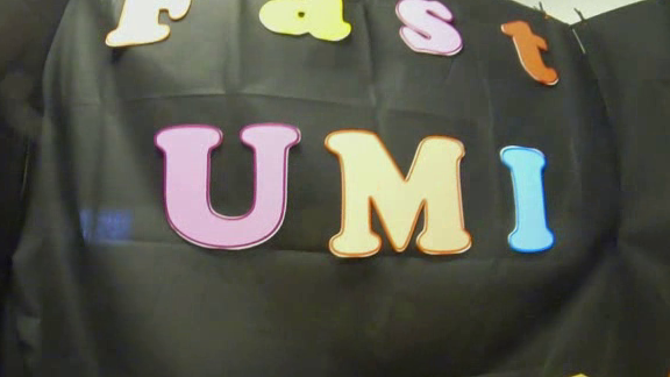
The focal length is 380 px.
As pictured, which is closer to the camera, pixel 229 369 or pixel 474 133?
pixel 229 369

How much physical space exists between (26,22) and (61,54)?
0.17m

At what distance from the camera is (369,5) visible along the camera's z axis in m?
0.88

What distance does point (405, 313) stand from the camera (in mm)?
754

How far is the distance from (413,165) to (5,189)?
881mm

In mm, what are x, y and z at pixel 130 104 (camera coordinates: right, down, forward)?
(-448, -239, 738)

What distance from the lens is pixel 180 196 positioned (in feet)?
2.30

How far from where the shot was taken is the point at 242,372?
673 mm

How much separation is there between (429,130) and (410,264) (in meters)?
0.33

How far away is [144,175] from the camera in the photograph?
27.66 inches

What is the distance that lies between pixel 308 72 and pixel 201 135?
289 mm

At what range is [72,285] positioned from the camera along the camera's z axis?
63.6cm

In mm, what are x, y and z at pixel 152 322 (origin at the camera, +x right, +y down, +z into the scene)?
(-373, 323, 658)

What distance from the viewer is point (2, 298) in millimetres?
501

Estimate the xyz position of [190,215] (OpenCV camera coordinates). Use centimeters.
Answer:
(-29.0, 6.0, 70.0)

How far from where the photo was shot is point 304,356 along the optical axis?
70.4 centimetres

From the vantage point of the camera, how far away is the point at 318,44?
2.682 ft

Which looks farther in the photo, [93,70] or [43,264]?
[93,70]

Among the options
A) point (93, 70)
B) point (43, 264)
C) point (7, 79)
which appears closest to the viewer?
point (7, 79)

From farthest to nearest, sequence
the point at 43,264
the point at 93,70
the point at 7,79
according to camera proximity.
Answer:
the point at 93,70 > the point at 43,264 > the point at 7,79

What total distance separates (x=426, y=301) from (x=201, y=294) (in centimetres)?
48.6

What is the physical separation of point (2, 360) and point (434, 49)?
133.3cm

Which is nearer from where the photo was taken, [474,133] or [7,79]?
[7,79]
